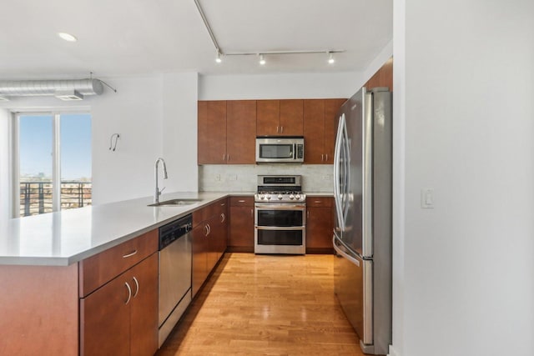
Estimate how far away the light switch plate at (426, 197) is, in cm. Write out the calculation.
Endpoints: (426, 188), (426, 208)
True size ≈ 12.2 cm
Size in the image = 208 - 188 = 20 px
Focal length ≈ 250 px
Distance = focal length · true size / size in the image = 250 · 12.2 / 20 = 152.5 cm
